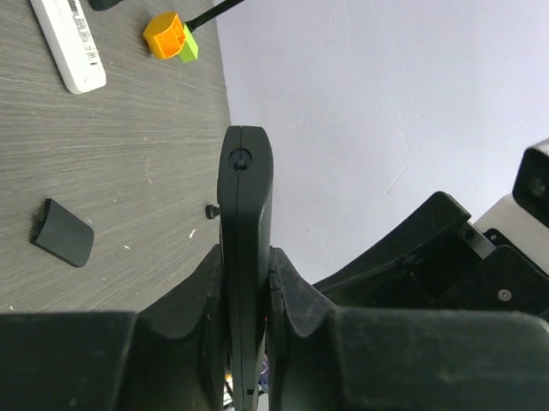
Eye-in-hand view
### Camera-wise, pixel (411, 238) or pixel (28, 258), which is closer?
pixel (411, 238)

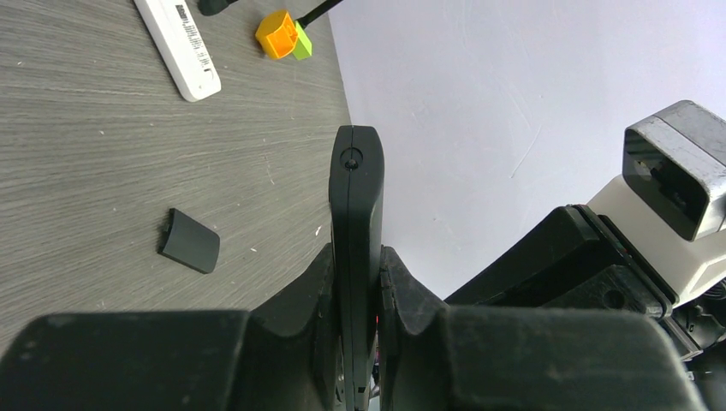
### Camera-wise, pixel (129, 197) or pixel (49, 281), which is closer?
pixel (49, 281)

